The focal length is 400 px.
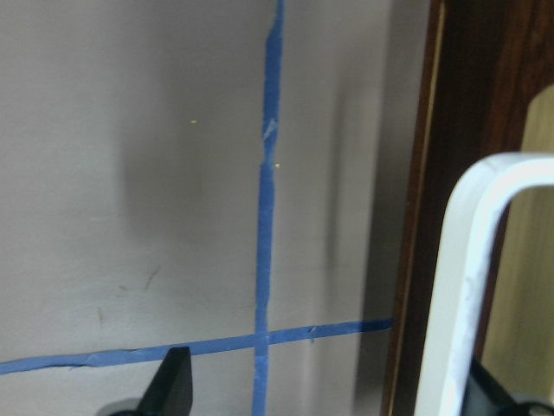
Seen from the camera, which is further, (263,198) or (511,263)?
(263,198)

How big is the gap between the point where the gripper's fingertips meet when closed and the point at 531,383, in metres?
0.096

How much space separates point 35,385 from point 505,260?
0.267 m

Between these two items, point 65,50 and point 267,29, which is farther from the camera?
point 267,29

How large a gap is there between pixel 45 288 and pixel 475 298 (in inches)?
8.70

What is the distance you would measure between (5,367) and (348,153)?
0.244 m

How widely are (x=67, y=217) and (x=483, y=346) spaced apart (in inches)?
8.76

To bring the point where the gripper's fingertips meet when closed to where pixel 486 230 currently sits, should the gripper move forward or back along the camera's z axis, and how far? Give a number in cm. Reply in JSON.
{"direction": "back", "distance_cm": 2.2}

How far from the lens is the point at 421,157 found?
26.6 cm

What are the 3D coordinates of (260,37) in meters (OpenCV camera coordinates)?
(-0.010, -0.097, 0.227)

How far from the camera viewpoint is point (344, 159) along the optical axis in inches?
10.28

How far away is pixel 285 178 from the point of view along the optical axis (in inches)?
9.95

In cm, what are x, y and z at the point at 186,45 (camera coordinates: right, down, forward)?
(-5.0, -8.9, 21.7)

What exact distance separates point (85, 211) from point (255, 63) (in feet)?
0.417

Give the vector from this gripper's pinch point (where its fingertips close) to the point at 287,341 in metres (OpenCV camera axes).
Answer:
(-0.006, 0.035, 0.124)

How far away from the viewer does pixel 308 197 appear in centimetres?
26.1

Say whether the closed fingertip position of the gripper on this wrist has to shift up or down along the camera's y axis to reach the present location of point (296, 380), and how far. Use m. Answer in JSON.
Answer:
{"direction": "down", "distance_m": 0.068}

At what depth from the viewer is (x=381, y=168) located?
0.888 ft

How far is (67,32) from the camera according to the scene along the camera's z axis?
0.657 ft

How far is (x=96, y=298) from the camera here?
0.782ft

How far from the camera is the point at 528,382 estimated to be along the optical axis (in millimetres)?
169

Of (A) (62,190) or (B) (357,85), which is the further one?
(B) (357,85)

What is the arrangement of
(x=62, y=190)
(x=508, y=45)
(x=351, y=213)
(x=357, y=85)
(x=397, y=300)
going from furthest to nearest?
(x=397, y=300) → (x=351, y=213) → (x=357, y=85) → (x=62, y=190) → (x=508, y=45)

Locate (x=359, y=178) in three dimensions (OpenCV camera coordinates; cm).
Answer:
(5.4, -2.0, 26.8)

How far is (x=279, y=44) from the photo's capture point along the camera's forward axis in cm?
23.1

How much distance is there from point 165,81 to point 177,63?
0.038ft

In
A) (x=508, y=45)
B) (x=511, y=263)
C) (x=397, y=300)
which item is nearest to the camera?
(x=511, y=263)
